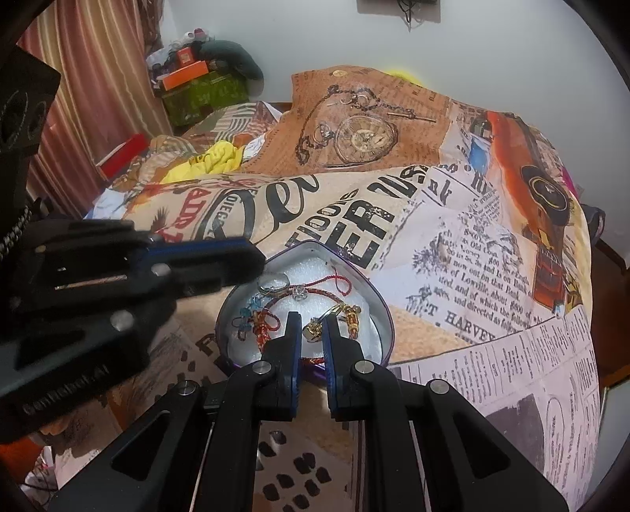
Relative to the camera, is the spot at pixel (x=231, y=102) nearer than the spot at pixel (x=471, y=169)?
no
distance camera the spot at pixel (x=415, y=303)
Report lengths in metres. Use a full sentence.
From the lens, the spot at pixel (x=415, y=303) is about 0.165 metres away.
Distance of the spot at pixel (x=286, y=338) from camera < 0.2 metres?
yes
